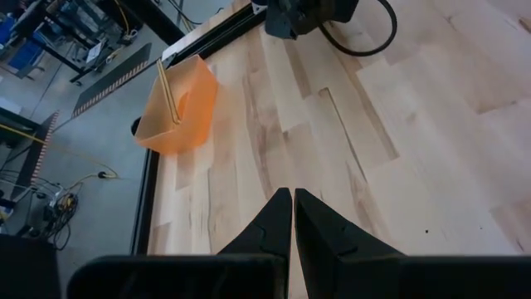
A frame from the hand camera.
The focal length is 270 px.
[INFO] tool tip to the orange bin located at (185, 124) along axis: 35 cm
[INFO] the orange bin located at (185, 124) left/right from fingers: 15 cm to the left
